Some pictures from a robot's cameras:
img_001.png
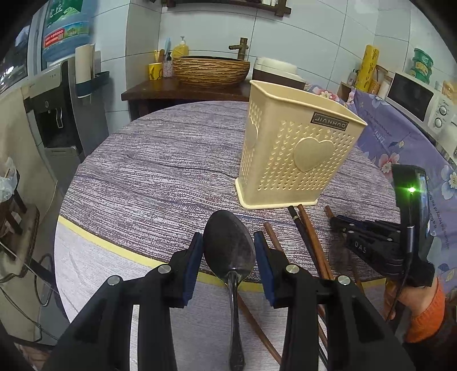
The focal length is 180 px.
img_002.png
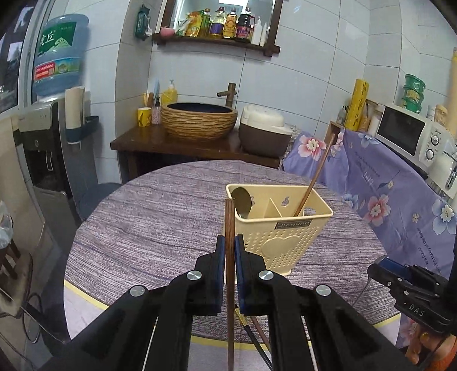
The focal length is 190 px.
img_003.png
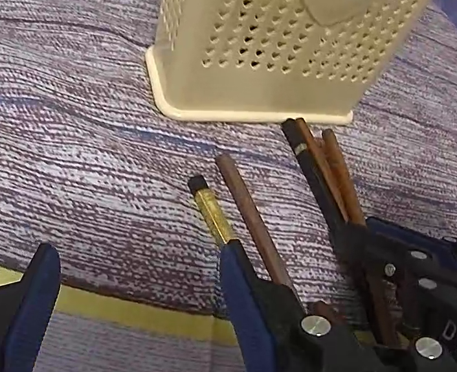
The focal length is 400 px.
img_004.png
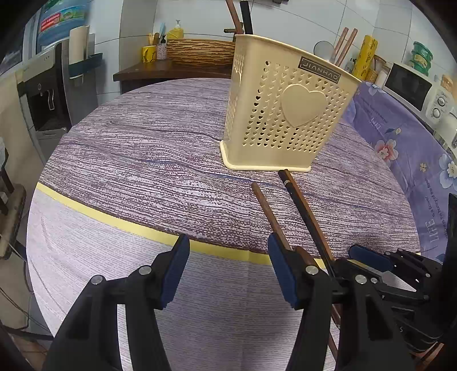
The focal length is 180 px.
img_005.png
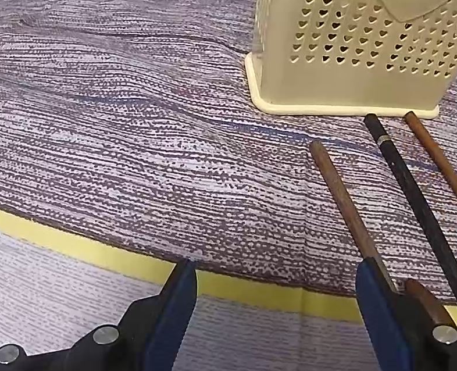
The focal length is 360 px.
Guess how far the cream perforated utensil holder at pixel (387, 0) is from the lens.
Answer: 141 mm
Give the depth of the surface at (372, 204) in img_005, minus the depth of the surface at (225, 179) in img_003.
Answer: -26 mm
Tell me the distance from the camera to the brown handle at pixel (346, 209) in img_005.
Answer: 163 mm
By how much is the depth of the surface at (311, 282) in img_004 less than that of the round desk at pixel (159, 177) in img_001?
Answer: 193 mm
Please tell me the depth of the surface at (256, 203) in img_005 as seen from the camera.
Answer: 164 mm
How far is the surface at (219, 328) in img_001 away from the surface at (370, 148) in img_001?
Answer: 994 mm
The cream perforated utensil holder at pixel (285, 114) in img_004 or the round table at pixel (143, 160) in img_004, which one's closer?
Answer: the cream perforated utensil holder
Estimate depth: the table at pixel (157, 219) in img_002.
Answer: 369 mm
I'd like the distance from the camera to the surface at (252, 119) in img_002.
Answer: 700 mm
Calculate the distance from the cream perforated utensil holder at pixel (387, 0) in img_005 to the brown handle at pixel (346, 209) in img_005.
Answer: 104 mm
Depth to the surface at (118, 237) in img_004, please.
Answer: 133 mm
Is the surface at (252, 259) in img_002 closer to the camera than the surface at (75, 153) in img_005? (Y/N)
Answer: Y
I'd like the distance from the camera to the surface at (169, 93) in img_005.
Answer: 204 mm
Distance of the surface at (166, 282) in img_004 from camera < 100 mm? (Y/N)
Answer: Y
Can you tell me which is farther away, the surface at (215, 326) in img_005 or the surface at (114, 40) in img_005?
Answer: the surface at (114, 40) in img_005
